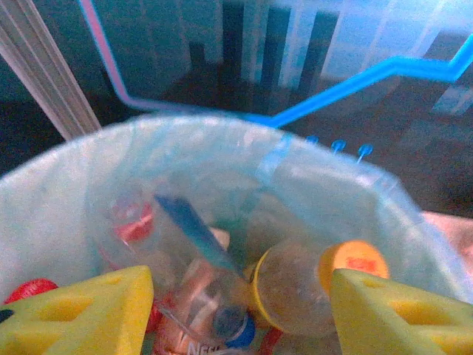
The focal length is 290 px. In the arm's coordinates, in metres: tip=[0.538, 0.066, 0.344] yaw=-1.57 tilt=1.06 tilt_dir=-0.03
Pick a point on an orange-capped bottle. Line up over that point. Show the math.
Orange-capped bottle: pixel (296, 288)
Going straight down, the gripper lands at: (230, 332)
Offset right in the picture: about 0.041 m
Offset up in the picture: about 0.020 m
Picture right, in the arm's axes = (cos(yaw), sin(yaw)) = (cos(-1.57), sin(-1.57)) = (0.001, -1.000)
Picture up, in the arm's axes = (-sin(yaw), cos(yaw)) = (1.000, 0.001)
Move = offset right * picture right + offset up * picture up = 0.041 * (0.001, -1.000) + 0.020 * (1.000, 0.001) = (0.020, -0.041) m
Target = tip + move = (0.538, 0.066) + (0.020, -0.041) = (0.558, 0.025) m
Length of the move = sqrt(0.020^2 + (-0.041)^2) = 0.046 m
Lined up already (within 0.02 m)? 0.046 >= 0.02, so no
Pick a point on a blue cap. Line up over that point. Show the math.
Blue cap: pixel (235, 329)
Going straight down, the gripper lands at: (230, 332)
Offset right in the picture: about 0.004 m
Offset up in the picture: about 0.002 m
Picture right, in the arm's axes = (cos(yaw), sin(yaw)) = (cos(-1.57), sin(-1.57)) = (0.001, -1.000)
Picture up, in the arm's axes = (-sin(yaw), cos(yaw)) = (1.000, 0.001)
Move = offset right * picture right + offset up * picture up = 0.004 * (0.001, -1.000) + 0.002 * (1.000, 0.001) = (0.002, -0.004) m
Target = tip + move = (0.538, 0.066) + (0.002, -0.004) = (0.540, 0.062) m
Length of the move = sqrt(0.002^2 + (-0.004)^2) = 0.004 m
Lined up already (within 0.02 m)? 0.004 < 0.02, so yes
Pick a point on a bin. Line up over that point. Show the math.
Bin: pixel (67, 200)
Going straight down, the gripper lands at: (230, 332)
Offset right in the picture: about -0.105 m
Offset up in the picture: about 0.064 m
Picture right, in the arm's axes = (cos(yaw), sin(yaw)) = (cos(-1.57), sin(-1.57)) = (0.001, -1.000)
Picture up, in the arm's axes = (-sin(yaw), cos(yaw)) = (1.000, 0.001)
Move = offset right * picture right + offset up * picture up = -0.105 * (0.001, -1.000) + 0.064 * (1.000, 0.001) = (0.064, 0.105) m
Target = tip + move = (0.538, 0.066) + (0.064, 0.105) = (0.602, 0.171) m
Length of the move = sqrt(0.064^2 + 0.105^2) = 0.123 m
Lined up already (within 0.02 m)? 0.123 >= 0.02, so no
